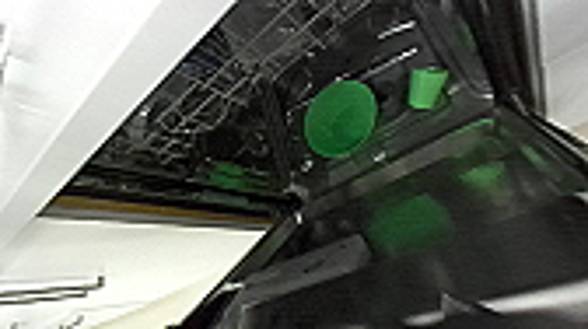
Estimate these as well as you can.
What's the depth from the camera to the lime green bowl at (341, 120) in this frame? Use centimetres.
73.4
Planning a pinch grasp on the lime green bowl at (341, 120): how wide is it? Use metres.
0.148
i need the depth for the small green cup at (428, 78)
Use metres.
0.629
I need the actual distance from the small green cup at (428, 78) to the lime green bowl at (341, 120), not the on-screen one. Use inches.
8.0
